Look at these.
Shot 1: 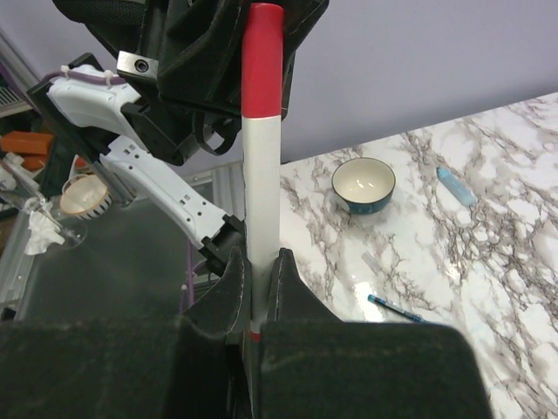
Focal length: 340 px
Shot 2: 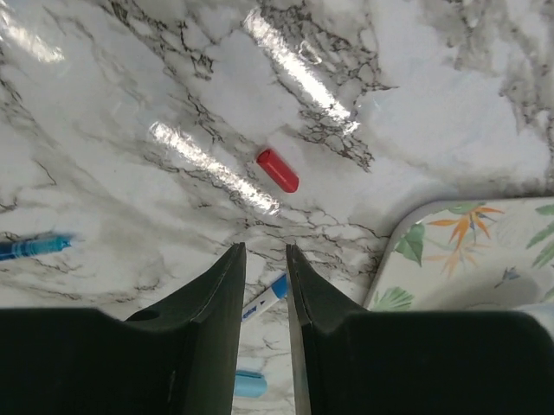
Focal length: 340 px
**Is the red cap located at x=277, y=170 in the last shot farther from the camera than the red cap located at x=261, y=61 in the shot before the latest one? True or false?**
True.

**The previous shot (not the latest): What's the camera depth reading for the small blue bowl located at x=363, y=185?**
66.3 centimeters.

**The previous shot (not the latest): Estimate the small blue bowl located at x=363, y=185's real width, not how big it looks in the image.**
11.2 centimeters.

